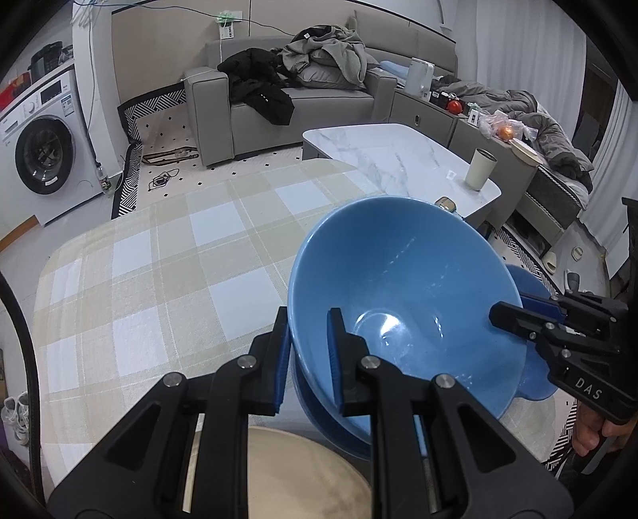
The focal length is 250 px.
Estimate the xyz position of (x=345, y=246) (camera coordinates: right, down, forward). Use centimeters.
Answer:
(2.9, -0.6, 18.3)

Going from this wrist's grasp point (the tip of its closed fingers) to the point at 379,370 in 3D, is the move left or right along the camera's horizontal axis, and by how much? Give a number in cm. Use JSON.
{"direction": "right", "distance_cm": 2.5}

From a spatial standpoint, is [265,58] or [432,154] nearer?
[432,154]

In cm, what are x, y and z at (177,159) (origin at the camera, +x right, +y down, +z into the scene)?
(-118.1, -85.8, 186.1)

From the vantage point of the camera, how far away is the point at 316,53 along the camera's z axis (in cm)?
170.8

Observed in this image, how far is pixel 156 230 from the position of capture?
41.5 cm

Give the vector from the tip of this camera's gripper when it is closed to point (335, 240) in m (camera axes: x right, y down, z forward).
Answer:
(0.020, -0.044, 0.043)

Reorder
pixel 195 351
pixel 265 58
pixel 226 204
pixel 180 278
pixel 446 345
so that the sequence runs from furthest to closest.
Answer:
pixel 265 58 > pixel 226 204 > pixel 180 278 > pixel 195 351 > pixel 446 345

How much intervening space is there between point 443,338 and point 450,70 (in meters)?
4.32

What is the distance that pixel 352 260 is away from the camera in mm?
192

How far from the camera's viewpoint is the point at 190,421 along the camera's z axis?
2.40 inches

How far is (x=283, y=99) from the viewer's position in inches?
62.00

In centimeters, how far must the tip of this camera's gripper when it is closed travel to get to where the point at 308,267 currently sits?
3.2

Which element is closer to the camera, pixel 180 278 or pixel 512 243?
pixel 180 278

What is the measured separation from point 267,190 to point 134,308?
36.0 cm

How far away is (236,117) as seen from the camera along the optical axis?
154.2 centimetres

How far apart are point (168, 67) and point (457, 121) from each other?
262.6cm

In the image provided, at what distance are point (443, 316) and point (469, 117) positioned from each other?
1675 mm

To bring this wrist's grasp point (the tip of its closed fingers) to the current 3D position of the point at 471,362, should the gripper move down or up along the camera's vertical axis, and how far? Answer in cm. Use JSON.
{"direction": "down", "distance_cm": 5.7}

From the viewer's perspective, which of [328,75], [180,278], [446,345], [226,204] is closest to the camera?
[446,345]

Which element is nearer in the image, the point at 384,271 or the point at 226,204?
the point at 384,271

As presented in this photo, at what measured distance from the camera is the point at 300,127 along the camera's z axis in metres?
1.86

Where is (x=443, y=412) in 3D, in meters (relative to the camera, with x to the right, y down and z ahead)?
(0.041, 0.048, 0.053)

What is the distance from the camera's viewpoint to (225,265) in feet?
1.23

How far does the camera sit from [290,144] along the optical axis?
2.06 m

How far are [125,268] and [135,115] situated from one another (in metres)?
2.55

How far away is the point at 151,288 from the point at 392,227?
358mm
